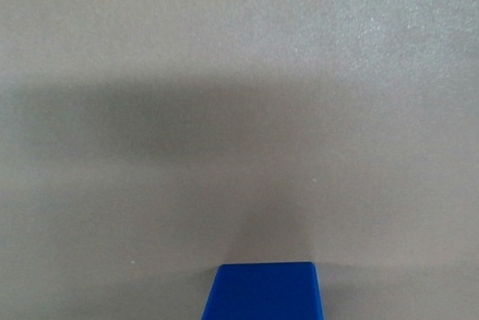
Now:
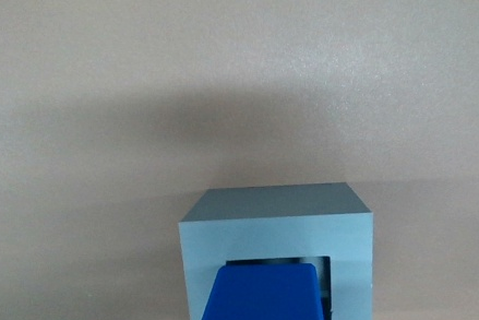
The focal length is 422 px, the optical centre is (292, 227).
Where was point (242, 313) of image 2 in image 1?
moved
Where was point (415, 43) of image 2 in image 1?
out of view
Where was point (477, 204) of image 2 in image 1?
out of view
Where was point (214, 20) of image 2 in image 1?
out of view
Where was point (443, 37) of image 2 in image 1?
out of view
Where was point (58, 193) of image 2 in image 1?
out of view
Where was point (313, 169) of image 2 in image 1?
out of view
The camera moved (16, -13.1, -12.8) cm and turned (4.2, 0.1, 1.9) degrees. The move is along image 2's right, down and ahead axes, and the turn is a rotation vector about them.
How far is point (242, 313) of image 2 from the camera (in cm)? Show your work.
Same point in image 1: it moved, so can't triangulate
Depth ≈ 15.5 cm
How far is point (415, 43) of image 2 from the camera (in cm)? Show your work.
Same point in image 1: out of view, so can't triangulate
Depth ≈ 24.8 cm
